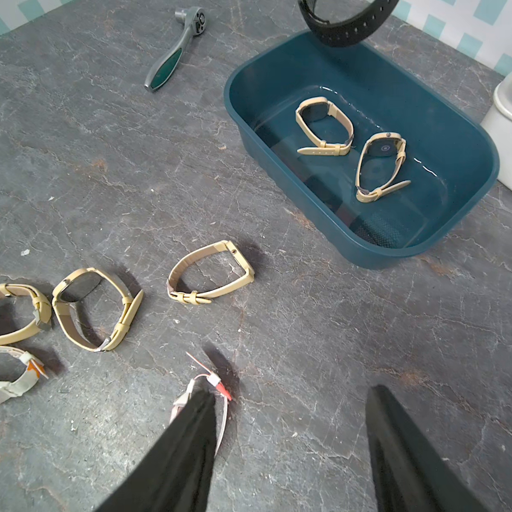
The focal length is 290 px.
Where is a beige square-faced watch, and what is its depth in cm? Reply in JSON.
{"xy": [77, 285], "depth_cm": 25.4}
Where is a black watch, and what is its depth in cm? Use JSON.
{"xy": [338, 34], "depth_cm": 22.3}
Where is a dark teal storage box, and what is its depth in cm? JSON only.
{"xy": [387, 230], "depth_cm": 29.0}
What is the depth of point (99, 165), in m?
0.327
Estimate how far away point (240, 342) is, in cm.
25.2
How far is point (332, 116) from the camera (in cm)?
34.8
